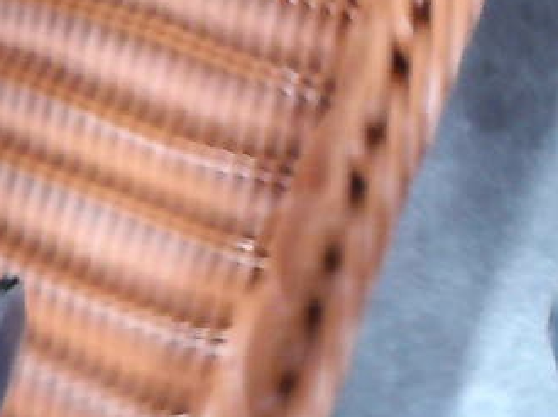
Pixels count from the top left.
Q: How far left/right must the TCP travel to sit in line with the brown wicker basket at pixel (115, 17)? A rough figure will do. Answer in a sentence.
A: Seen from the wrist camera, the brown wicker basket at pixel (115, 17) is offset from the fingertips by 0.05 m to the left.
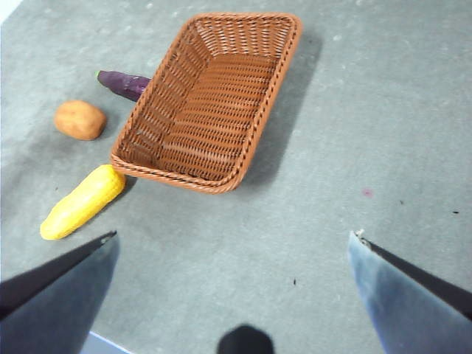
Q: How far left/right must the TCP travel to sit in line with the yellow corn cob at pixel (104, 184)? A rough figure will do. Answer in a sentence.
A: Seen from the wrist camera, the yellow corn cob at pixel (104, 184) is offset from the fingertips by 0.18 m to the left.
